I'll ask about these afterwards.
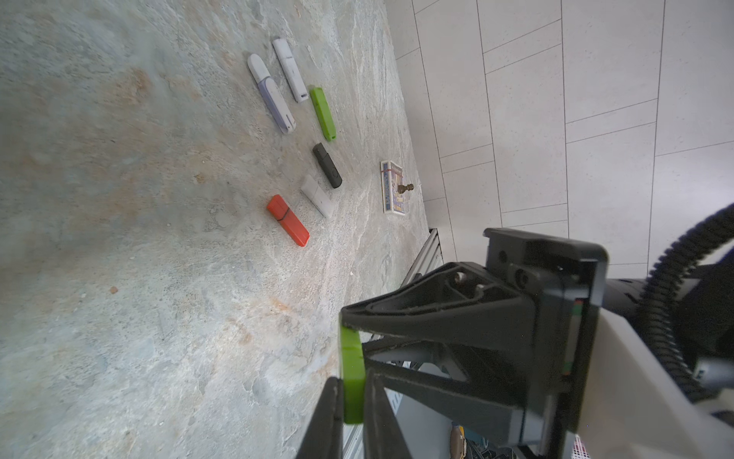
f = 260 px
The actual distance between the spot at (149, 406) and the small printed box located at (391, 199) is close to 0.373 metres.
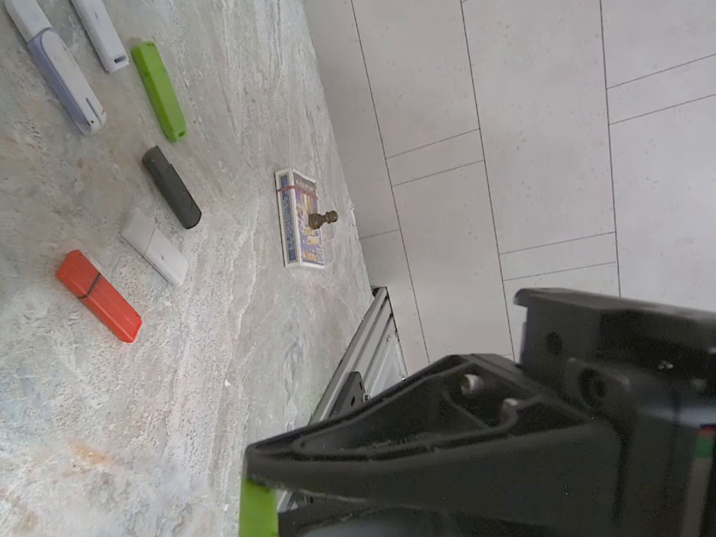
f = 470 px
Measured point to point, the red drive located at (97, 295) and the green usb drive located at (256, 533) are 0.174 metres apart.
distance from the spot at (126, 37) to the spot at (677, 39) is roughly 0.561 metres
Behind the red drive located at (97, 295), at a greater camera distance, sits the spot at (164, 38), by 0.100 metres.
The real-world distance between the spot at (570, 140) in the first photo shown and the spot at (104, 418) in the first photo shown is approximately 0.748 metres.
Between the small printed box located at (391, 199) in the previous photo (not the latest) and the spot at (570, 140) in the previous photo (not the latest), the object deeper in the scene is the spot at (570, 140) in the previous photo (not the latest).
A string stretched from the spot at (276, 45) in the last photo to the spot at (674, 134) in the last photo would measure 0.450 metres.
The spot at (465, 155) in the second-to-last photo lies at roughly 0.615 metres from the camera.
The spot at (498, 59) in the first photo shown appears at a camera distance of 0.522 metres.
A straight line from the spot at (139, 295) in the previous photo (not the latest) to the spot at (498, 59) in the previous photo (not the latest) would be 0.673 metres long.
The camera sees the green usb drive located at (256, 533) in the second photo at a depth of 0.092 metres.
